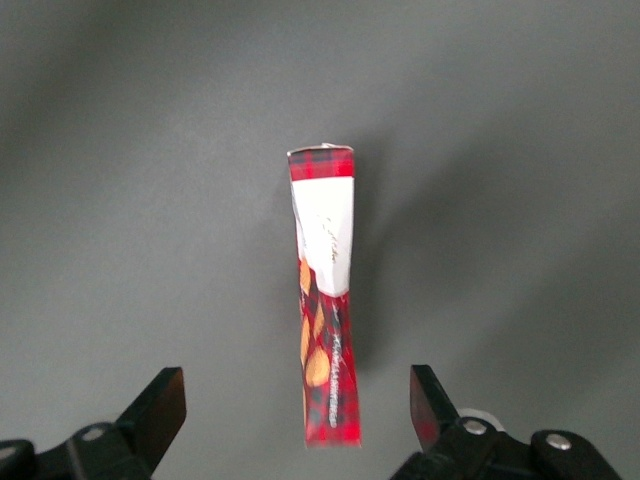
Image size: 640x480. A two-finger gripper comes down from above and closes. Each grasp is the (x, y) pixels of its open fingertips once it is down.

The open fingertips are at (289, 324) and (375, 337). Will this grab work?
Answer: Yes

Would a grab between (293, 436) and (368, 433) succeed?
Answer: No

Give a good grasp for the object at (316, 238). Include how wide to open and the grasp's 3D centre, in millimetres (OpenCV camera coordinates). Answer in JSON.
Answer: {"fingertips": [[298, 300], [362, 297]], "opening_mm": 46, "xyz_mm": [5, 38, 279]}

